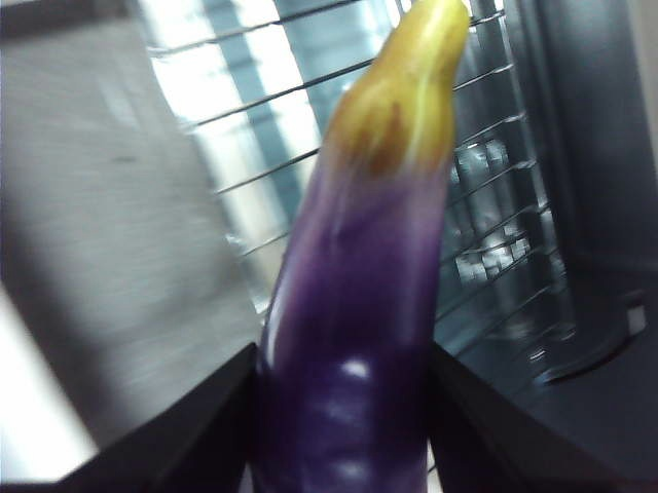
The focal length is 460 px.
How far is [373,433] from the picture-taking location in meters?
0.088

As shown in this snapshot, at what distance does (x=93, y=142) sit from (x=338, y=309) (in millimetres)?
170

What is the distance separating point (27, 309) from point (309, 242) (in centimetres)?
16.6

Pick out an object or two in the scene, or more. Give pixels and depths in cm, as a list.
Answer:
- eggplant (355, 339): 8.7 cm

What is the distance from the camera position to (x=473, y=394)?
0.294 feet

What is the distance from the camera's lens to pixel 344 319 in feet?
0.286

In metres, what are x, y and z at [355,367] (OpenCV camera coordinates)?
(0.003, 0.023, 0.087)

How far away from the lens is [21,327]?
0.639 ft

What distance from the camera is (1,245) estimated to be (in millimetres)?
189

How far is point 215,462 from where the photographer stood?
8.5 centimetres

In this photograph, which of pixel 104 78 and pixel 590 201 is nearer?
pixel 104 78

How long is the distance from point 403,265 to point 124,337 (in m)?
0.175

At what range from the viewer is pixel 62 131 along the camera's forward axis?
7.81 inches

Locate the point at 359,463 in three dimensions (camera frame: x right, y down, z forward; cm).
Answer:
(0.4, 4.1, 8.8)

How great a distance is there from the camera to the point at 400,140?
0.086 meters

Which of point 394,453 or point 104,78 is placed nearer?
point 394,453

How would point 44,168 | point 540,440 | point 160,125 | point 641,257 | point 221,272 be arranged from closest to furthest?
point 540,440, point 44,168, point 160,125, point 221,272, point 641,257

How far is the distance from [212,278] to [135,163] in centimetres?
6.7
